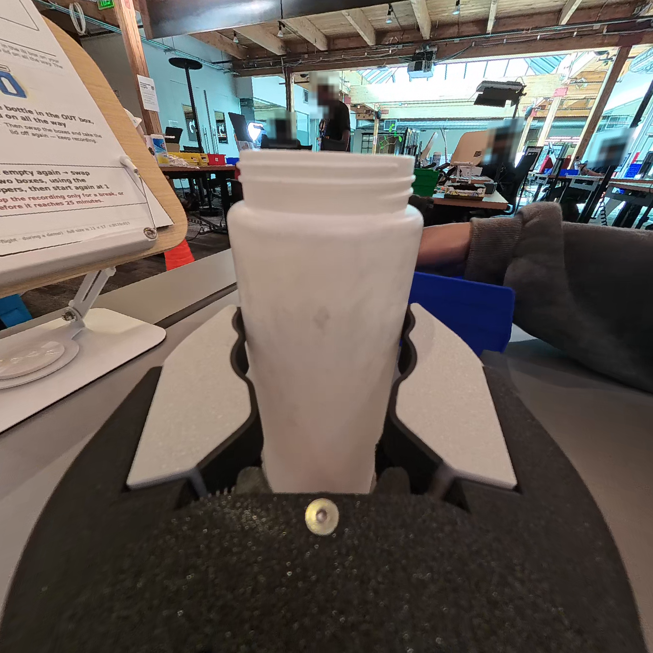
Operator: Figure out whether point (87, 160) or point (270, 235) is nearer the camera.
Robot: Point (270, 235).
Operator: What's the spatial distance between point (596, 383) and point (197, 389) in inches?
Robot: 15.8 in.
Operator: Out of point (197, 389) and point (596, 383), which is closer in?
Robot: Point (197, 389).
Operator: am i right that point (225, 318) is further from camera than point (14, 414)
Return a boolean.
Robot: False
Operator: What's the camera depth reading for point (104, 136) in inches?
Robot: 10.9 in.
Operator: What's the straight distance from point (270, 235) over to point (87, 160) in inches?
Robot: 12.0 in.
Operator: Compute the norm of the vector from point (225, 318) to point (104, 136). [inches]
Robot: 12.3 in.
